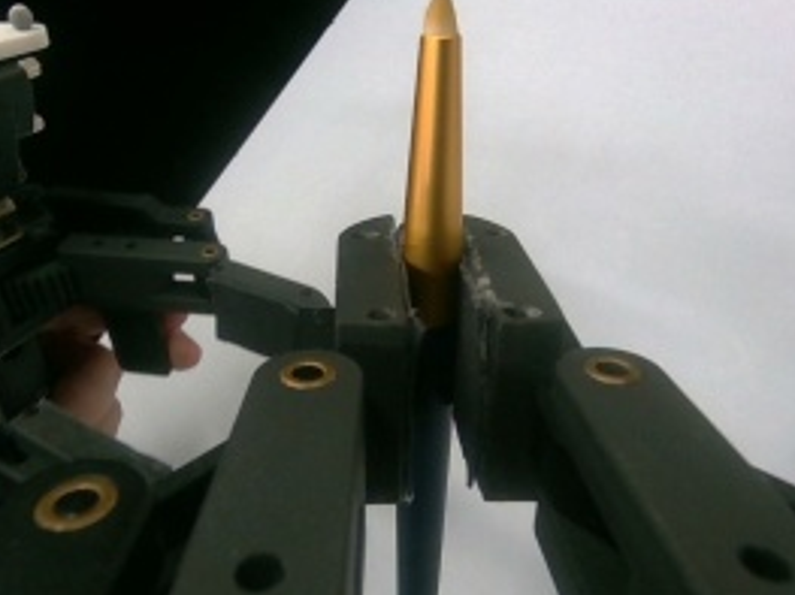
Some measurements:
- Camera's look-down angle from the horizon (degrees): 38
